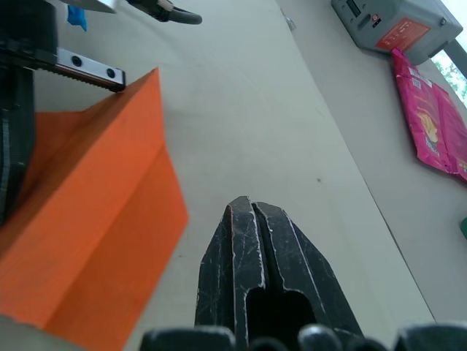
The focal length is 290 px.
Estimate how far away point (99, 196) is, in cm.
12.6
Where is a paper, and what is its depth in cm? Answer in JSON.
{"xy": [101, 213], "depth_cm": 12.8}
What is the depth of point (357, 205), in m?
0.270
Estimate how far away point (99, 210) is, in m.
0.127
